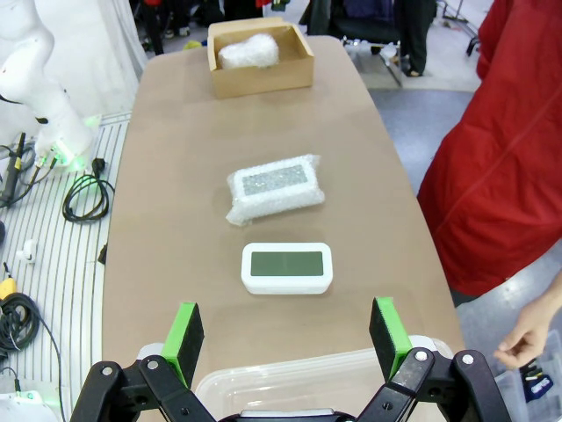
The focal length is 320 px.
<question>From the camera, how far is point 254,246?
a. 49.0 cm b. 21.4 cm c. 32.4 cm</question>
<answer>a.</answer>
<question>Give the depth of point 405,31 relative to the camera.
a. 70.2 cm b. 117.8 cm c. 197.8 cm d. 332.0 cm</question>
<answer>c.</answer>
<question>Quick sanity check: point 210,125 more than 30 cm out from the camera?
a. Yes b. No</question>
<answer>a.</answer>
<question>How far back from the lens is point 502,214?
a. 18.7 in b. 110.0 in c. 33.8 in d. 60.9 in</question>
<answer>a.</answer>
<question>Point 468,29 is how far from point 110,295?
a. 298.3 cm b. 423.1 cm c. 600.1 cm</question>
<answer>b.</answer>
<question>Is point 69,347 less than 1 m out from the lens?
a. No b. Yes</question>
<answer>b.</answer>
